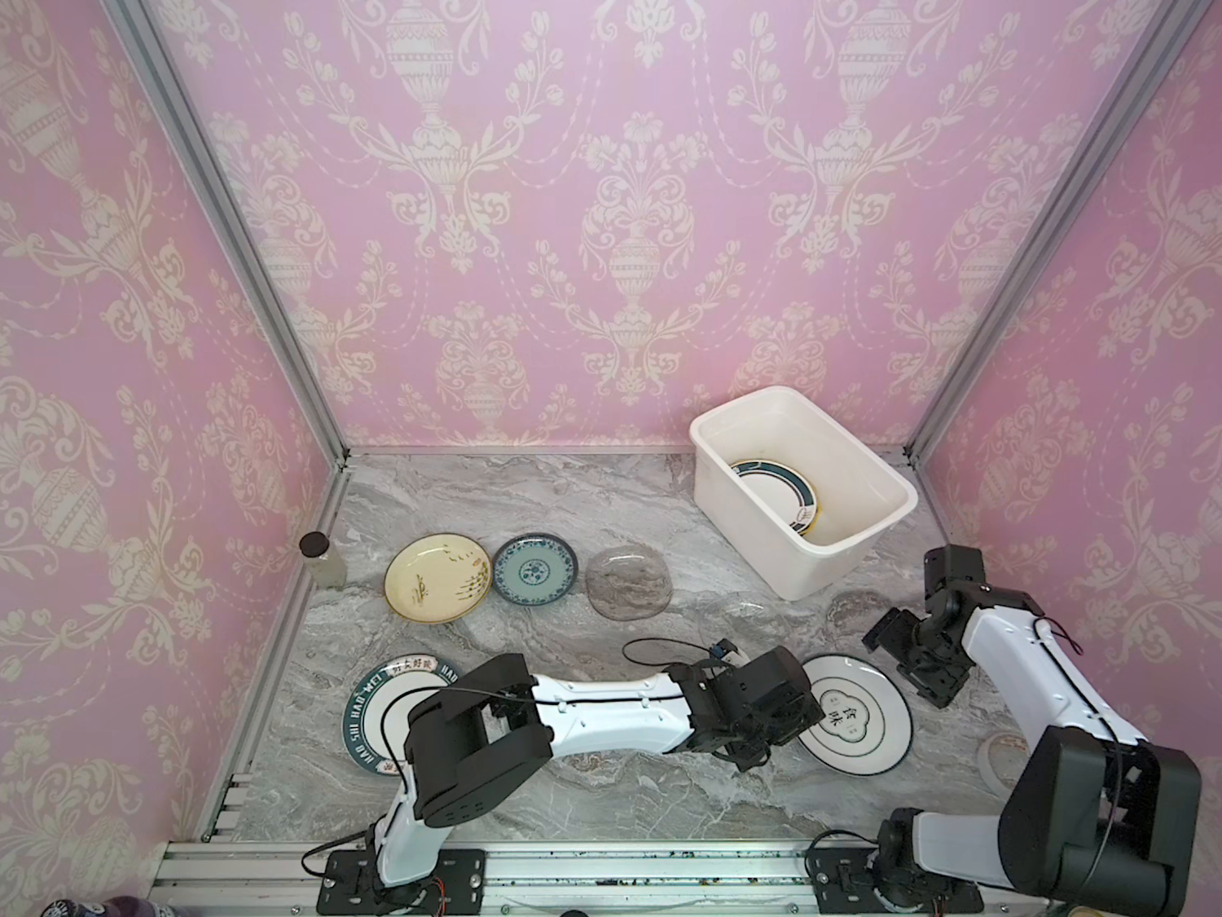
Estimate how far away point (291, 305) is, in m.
1.020
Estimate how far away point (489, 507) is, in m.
1.150
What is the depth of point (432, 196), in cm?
88.6
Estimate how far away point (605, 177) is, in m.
0.862
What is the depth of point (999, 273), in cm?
97.3
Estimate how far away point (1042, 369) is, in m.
0.945
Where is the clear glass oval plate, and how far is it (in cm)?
(634, 583), 104.5 cm
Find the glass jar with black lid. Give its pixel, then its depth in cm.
(327, 570), 98.3 cm
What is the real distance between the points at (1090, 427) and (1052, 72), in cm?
46.0
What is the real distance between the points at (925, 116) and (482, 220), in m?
0.623
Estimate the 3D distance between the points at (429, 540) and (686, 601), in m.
0.458
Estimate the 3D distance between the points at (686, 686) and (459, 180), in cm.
75.7
